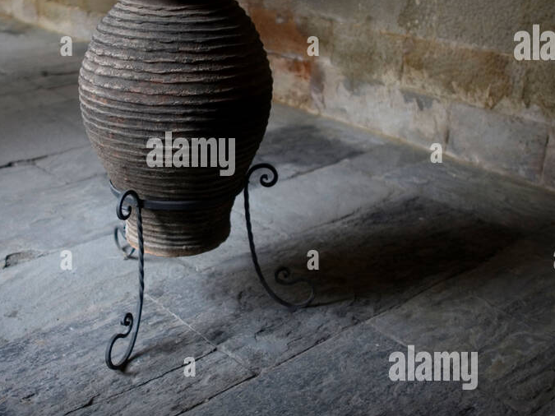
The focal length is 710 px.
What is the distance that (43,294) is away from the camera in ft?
8.24

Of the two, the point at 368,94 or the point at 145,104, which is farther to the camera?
the point at 368,94

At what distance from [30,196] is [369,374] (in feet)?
6.22

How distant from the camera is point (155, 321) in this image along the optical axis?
7.88 ft

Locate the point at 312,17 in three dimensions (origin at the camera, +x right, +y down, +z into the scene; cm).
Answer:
(21, -117, 440)

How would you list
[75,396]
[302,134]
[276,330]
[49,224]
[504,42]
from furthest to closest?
[302,134]
[504,42]
[49,224]
[276,330]
[75,396]

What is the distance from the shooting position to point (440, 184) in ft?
11.9

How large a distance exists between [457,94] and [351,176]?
0.73 m

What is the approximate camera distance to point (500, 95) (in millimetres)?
3679

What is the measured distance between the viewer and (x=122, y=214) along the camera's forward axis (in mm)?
2275

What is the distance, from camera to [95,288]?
8.46ft

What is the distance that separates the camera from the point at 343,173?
3.71 meters

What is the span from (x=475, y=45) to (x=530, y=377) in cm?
197

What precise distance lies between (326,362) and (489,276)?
0.88 m

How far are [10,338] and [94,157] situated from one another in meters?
1.67

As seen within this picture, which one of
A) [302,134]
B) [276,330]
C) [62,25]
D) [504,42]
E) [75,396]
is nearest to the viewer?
[75,396]

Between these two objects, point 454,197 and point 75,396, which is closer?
point 75,396

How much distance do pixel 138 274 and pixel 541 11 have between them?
2211 mm

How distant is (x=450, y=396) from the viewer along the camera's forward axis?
2158 mm

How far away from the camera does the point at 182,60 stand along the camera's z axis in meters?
2.13

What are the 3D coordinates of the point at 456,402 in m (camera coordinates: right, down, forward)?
(0.51, 0.56, 2.13)

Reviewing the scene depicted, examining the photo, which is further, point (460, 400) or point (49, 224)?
point (49, 224)

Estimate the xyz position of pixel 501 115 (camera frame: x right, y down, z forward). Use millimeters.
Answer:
(1105, -463, 3695)
